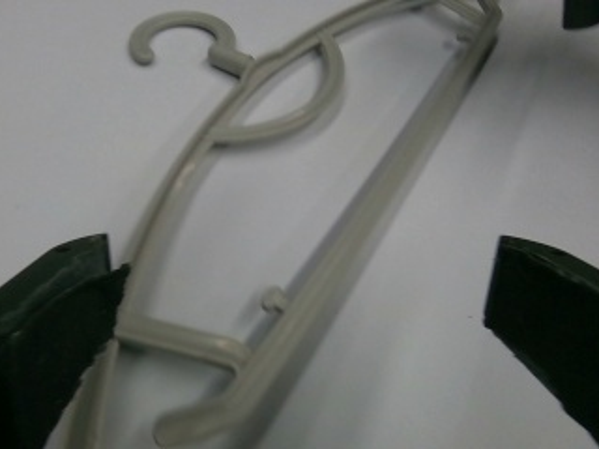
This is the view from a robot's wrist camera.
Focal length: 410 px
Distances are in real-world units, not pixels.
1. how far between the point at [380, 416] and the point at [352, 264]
6.4 centimeters
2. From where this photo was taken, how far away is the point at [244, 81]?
24.0 centimeters
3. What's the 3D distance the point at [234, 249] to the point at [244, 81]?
11.1 centimeters
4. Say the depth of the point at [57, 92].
22.1 centimeters
